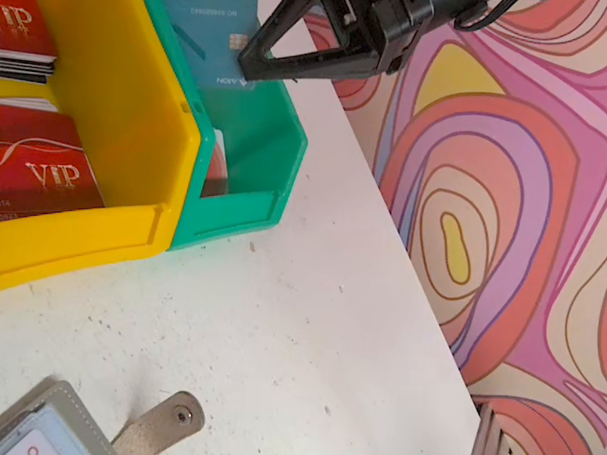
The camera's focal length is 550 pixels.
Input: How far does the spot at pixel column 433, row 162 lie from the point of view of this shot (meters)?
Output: About 0.734 m from the camera.
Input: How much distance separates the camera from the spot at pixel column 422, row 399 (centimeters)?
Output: 58.5 cm from the camera.
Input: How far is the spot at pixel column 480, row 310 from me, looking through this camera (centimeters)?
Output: 74.0 cm.
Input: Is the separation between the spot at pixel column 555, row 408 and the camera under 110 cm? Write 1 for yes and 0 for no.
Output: 1
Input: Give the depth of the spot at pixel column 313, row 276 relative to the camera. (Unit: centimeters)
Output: 49.4 cm, roughly.
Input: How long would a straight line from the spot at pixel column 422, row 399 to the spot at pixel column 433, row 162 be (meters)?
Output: About 0.300 m apart.
